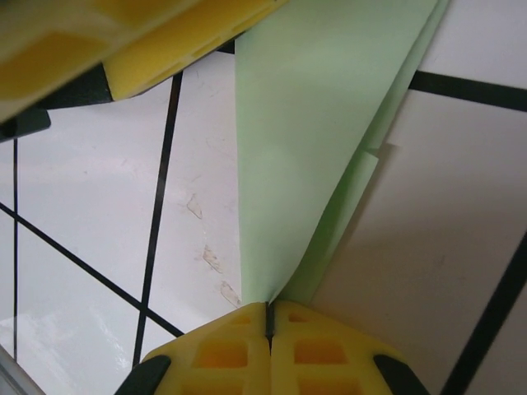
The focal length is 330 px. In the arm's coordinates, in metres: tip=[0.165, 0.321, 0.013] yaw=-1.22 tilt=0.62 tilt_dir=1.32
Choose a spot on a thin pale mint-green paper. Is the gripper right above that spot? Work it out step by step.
Thin pale mint-green paper: pixel (319, 65)
Where the gripper would land: (278, 314)
Error right in the image: about 0.014 m
Error up in the image: about 0.068 m
Image right, in the arm's axes = (cos(yaw), sin(yaw)) = (cos(-1.22), sin(-1.22)) = (0.344, -0.939)
Image up, in the arm's axes = (-sin(yaw), cos(yaw)) = (0.939, 0.344)
Move = error right * image right + error up * image up = 0.014 * (0.344, -0.939) + 0.068 * (0.939, 0.344) = (0.069, 0.010) m
Goal = tip + move = (0.165, 0.321) + (0.069, 0.010) = (0.234, 0.331) m
Length of the move = sqrt(0.069^2 + 0.010^2) = 0.070 m
Lined up (within 0.02 m)? 0.070 >= 0.02, so no
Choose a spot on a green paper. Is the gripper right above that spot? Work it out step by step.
Green paper: pixel (300, 288)
Where the gripper would land: (278, 314)
Error right in the image: about 0.008 m
Error up in the image: about 0.010 m
Image right, in the arm's axes = (cos(yaw), sin(yaw)) = (cos(-1.22), sin(-1.22)) = (0.344, -0.939)
Image up, in the arm's axes = (-sin(yaw), cos(yaw)) = (0.939, 0.344)
Move = error right * image right + error up * image up = 0.008 * (0.344, -0.939) + 0.010 * (0.939, 0.344) = (0.012, -0.004) m
Goal = tip + move = (0.165, 0.321) + (0.012, -0.004) = (0.177, 0.317) m
Length of the move = sqrt(0.012^2 + (-0.004)^2) = 0.013 m
Lined up (within 0.02 m)? 0.013 < 0.02, so yes
